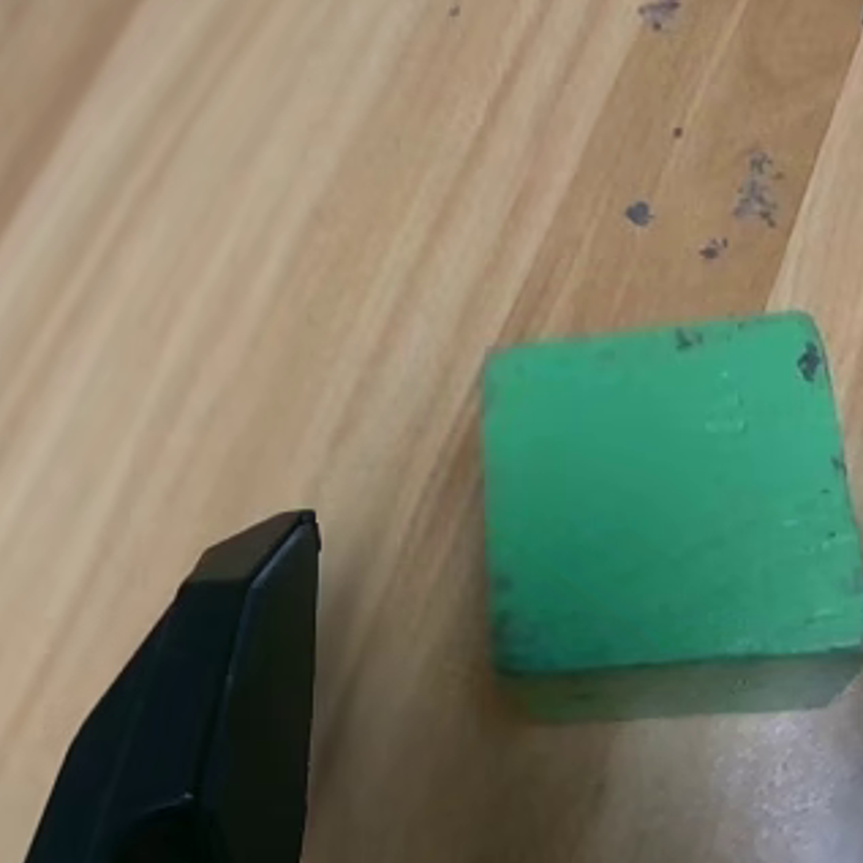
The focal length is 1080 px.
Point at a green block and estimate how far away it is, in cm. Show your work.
Position in the image: (668, 513)
Edge pixels: (488, 546), (850, 504)
Span in pixels = sqrt((850 - 488)^2 + (546 - 504)^2) = 364 px
True span: about 4.1 cm
Distance = focal length * true span / span in pixels = 1080 * 4.1 / 364 = 12.2 cm
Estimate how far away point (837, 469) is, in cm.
12.0
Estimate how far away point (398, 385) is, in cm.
17.4
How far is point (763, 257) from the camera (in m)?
0.172
